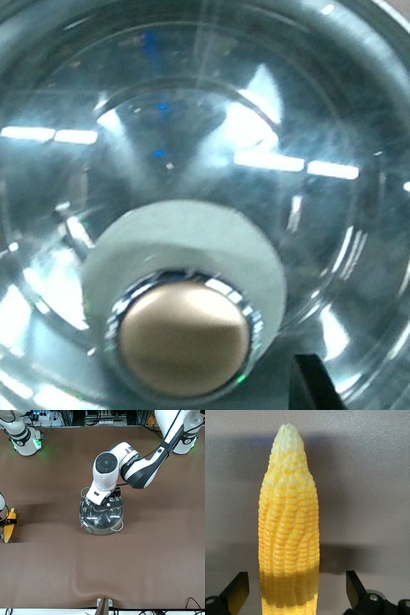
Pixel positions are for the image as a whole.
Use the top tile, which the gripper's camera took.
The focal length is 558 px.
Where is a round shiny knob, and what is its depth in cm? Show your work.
Position in the image: (186, 331)
Opposite edges: (140, 298), (228, 380)
Span in pixels = √((228 − 140)² + (380 − 298)²) = 120 px
Real span ≈ 3.5 cm
Depth = focal length × real span / span in pixels = 558 × 3.5 / 120 = 16.3 cm
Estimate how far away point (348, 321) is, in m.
0.24
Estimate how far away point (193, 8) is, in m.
0.21
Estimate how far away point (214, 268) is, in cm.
16.2
